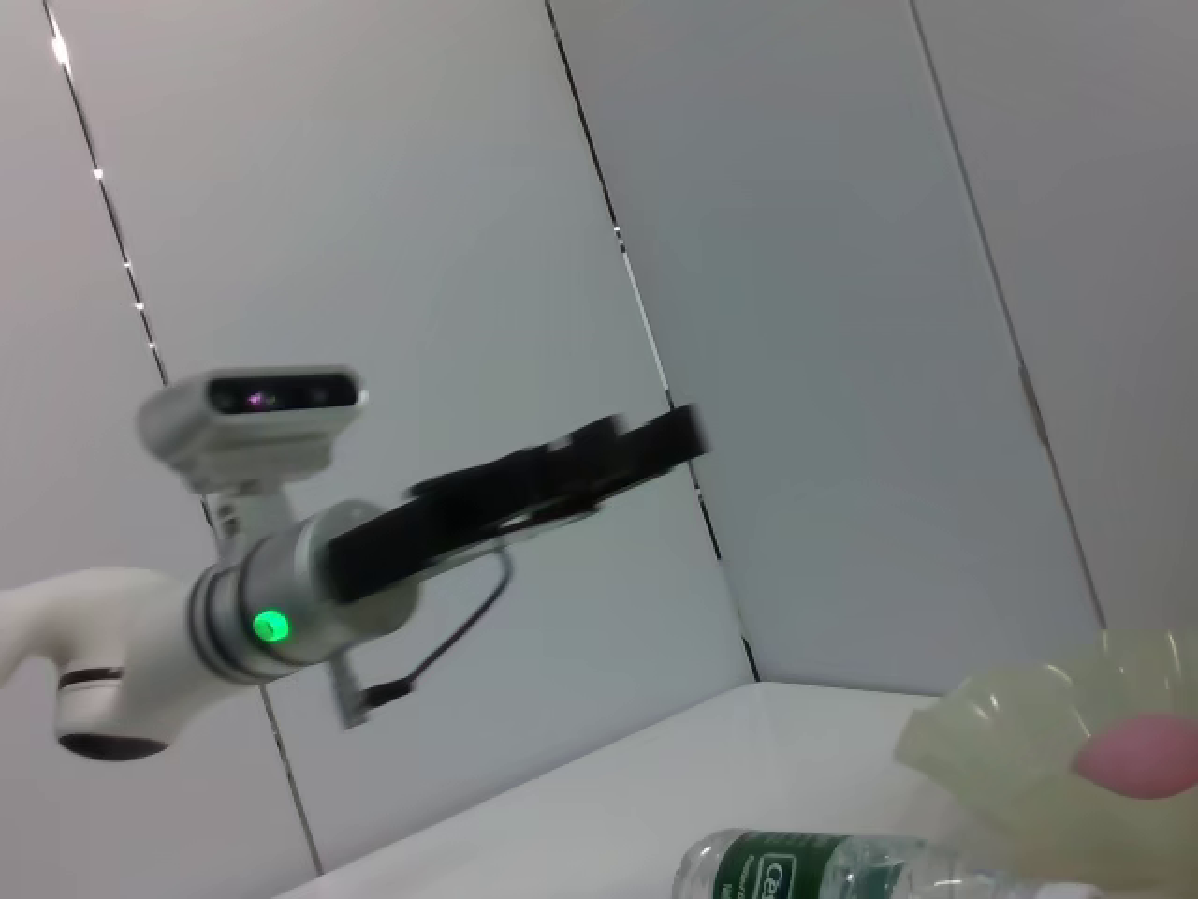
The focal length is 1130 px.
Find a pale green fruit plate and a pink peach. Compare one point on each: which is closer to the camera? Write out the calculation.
Pale green fruit plate: pixel (1021, 751), depth ≈ 59.0 cm
Pink peach: pixel (1142, 751), depth ≈ 48.7 cm
Depths: 48.7 < 59.0
Closer to the camera: pink peach
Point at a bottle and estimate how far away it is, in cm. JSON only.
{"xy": [805, 871], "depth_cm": 44.8}
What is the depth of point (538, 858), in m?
0.728
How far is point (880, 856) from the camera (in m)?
0.437
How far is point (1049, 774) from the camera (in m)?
0.584
